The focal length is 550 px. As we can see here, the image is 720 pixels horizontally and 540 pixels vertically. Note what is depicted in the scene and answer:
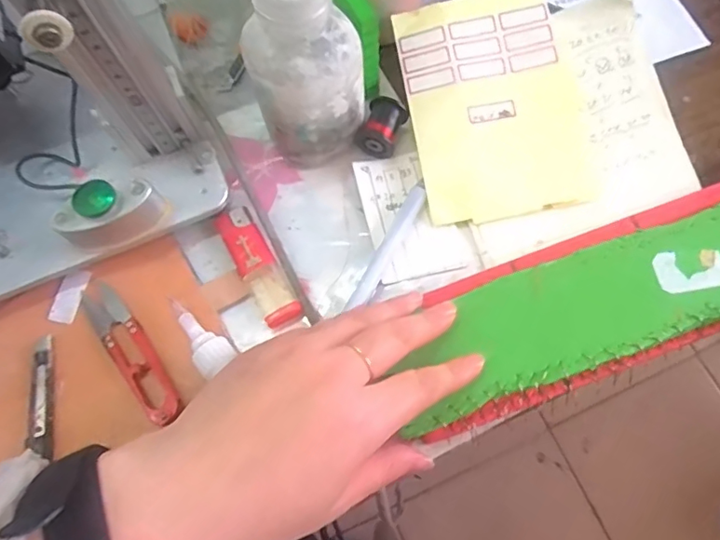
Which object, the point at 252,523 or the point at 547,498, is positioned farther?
the point at 547,498

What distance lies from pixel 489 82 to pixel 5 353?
1.151ft

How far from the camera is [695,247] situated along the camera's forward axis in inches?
11.96

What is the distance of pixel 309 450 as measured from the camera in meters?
0.234

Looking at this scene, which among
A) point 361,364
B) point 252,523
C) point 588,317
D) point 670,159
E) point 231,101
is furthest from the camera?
point 231,101

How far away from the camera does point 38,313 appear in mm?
363

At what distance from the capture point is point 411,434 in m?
0.292

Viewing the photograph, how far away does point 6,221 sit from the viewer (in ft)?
1.206

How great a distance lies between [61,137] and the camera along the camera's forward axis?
383mm

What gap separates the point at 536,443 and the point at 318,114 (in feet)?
2.689

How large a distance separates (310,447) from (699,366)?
953 mm

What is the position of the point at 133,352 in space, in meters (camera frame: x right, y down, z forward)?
(-0.135, 0.049, 0.343)

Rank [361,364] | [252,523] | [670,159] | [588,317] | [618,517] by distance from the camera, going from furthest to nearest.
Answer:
[618,517]
[670,159]
[588,317]
[361,364]
[252,523]

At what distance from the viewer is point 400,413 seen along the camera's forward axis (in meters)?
0.254

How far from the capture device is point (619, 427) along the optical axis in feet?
3.101

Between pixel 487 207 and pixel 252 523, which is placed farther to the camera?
pixel 487 207

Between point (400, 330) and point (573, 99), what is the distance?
8.20 inches

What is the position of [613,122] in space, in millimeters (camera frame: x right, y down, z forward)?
(168, -98, 357)

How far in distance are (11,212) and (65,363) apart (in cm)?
10.5

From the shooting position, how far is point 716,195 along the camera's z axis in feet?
1.055

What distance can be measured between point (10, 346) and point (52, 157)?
0.127 m

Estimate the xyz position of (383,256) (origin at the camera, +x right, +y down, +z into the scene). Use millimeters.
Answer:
(15, -8, 343)

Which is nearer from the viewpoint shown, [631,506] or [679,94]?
[679,94]
